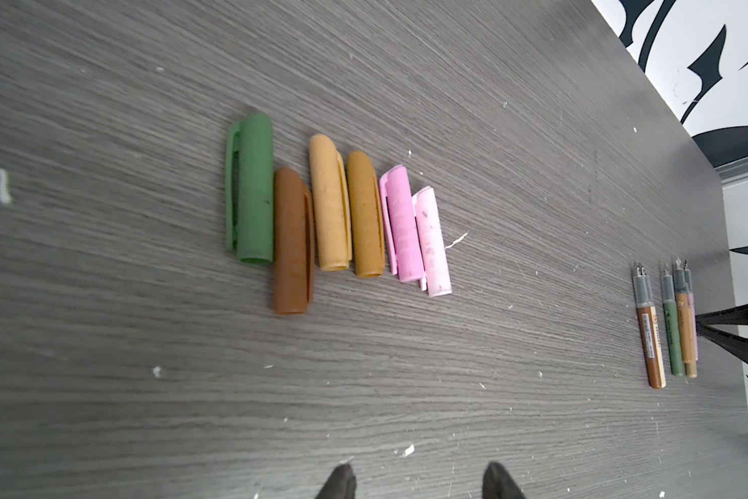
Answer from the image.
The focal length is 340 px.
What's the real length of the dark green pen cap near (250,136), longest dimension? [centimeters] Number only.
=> 5.7
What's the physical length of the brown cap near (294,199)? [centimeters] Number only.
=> 5.8
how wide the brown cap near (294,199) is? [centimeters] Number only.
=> 1.7
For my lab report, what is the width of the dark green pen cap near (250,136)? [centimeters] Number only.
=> 1.9
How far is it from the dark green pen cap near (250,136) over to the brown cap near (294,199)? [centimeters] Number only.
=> 2.8
